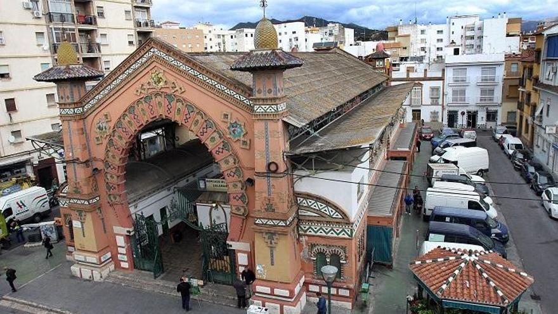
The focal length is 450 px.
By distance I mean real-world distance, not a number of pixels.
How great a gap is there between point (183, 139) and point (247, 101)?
16.5 m

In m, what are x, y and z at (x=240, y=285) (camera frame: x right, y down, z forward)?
(-1.54, 5.07, 17.66)

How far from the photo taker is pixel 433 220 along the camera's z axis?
24.4 meters

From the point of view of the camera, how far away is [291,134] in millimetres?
17438

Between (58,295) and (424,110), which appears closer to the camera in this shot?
(58,295)

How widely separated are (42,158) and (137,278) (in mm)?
21100

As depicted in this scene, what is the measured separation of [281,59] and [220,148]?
443cm

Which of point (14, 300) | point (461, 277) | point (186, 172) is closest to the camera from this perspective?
point (461, 277)

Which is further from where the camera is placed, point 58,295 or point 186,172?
point 186,172

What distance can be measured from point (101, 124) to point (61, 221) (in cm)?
992

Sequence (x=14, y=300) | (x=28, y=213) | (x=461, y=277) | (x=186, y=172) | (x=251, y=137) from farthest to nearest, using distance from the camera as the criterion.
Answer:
(x=28, y=213) → (x=186, y=172) → (x=14, y=300) → (x=251, y=137) → (x=461, y=277)

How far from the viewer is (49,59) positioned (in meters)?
37.9

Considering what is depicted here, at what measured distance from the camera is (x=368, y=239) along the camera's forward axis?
20594 mm

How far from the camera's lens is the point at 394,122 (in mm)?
33188

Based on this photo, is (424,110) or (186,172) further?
(424,110)

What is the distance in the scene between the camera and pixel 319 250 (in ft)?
57.5

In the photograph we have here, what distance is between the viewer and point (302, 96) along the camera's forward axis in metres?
19.7

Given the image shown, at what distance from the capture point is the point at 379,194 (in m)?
22.7

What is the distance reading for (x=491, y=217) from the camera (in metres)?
25.4

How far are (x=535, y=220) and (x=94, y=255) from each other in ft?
79.8

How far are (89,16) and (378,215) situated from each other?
34257mm

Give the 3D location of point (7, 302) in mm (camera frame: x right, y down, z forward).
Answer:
(-12155, 6511, 20109)

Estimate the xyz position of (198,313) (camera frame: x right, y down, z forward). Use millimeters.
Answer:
(-3245, 6261, 18000)
